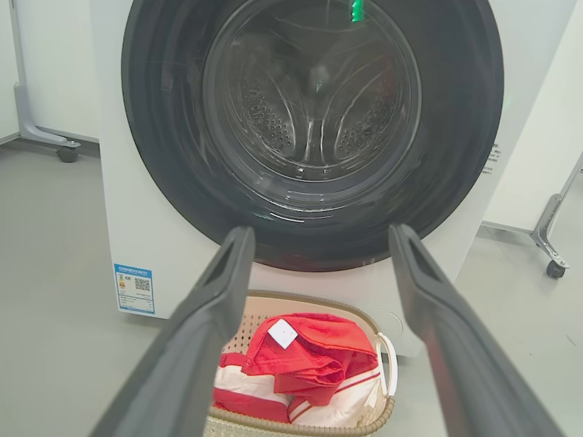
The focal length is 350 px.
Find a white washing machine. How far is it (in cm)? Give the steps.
Pixel: (322, 52)
Edges: (101, 139), (516, 139)
Size in the image = 516 − 101 = 415 px
Actual size ≈ 61.4 cm
Distance = focal length × actual size ÷ size in the image = 350 × 61.4 ÷ 415 = 51.8 cm
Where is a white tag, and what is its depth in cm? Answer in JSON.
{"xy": [281, 331], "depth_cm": 43.4}
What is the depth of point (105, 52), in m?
0.464
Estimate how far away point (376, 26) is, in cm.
43.6
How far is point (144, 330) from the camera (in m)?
0.610
